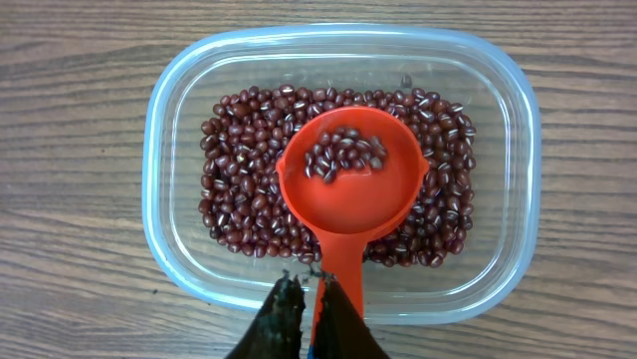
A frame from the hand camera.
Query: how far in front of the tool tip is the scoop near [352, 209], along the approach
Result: Along the tool axis, the scoop near [352, 209] sits beyond the tool tip by 5.9cm.
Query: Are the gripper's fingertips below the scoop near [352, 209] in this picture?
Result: Yes.
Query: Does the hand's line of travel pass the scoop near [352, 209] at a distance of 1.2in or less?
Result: yes
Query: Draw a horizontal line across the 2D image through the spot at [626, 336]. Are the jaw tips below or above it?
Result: In the 2D image, the jaw tips are above the spot at [626, 336].
